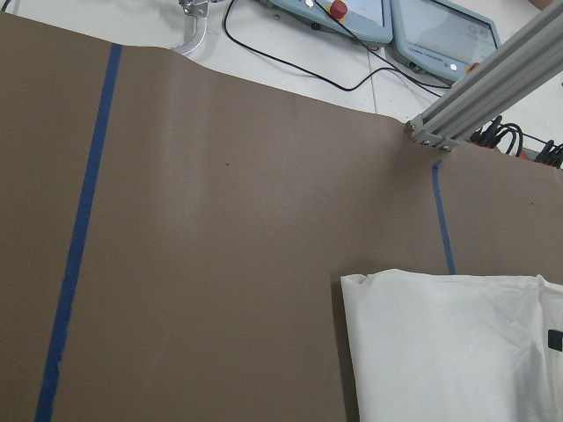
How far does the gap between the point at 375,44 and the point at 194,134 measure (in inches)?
19.13

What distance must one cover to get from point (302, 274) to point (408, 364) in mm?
138

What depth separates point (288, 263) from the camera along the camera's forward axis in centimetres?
40.0

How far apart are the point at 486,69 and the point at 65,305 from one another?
1.525 feet

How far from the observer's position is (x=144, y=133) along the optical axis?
0.39m

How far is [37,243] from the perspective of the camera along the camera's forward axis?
31.6 centimetres

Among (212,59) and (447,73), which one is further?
(447,73)

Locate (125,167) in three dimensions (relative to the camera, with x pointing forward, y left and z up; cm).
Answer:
(36.9, 14.1, 4.1)

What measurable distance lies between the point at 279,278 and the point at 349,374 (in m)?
0.11

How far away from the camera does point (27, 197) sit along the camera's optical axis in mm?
326

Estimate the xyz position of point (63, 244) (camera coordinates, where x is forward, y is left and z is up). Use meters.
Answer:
(0.324, 0.173, -0.025)

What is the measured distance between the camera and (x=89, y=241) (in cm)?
33.3

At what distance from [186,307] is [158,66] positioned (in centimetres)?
25.0

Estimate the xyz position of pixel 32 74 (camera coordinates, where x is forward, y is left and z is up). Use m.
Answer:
(0.367, 0.225, 0.126)

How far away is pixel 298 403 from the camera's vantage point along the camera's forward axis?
1.151 feet

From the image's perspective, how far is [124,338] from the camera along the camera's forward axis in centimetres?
31.5

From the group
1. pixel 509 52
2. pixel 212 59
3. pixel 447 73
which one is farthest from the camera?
pixel 447 73

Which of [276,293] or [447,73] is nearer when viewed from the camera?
[276,293]

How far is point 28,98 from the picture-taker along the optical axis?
357mm

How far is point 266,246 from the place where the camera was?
1.305ft

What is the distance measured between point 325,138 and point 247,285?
0.677 feet

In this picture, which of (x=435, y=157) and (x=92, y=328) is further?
(x=435, y=157)

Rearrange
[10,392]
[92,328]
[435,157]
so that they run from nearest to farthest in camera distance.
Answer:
1. [10,392]
2. [92,328]
3. [435,157]
